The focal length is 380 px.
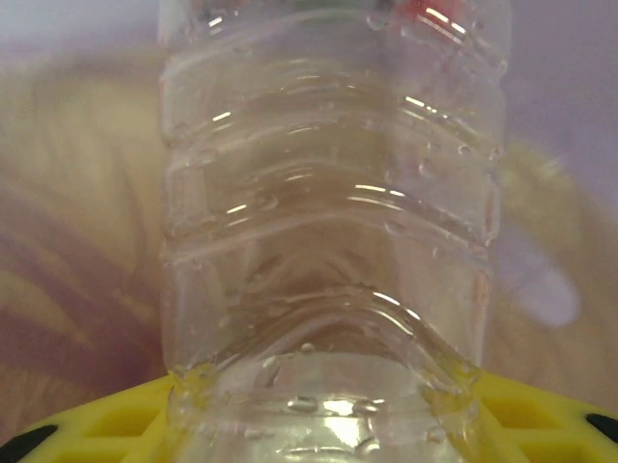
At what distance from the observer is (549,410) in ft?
0.213

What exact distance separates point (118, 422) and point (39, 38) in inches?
11.05

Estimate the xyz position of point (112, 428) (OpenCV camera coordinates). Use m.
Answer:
(-0.037, 0.037, 0.069)

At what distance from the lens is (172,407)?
70mm

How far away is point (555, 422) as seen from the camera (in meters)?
0.062

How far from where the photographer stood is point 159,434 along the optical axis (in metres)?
0.062

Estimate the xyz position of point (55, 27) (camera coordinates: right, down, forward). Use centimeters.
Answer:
(-16.9, -13.5, 24.6)

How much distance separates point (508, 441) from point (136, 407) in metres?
0.065

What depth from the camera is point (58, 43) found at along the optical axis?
25.3cm

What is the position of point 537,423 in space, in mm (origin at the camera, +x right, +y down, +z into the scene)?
(40, 34, 66)

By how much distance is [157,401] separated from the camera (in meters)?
0.072

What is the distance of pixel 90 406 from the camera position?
70 mm

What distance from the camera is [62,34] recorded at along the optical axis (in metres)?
0.251

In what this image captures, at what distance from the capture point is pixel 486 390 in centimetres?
7.3
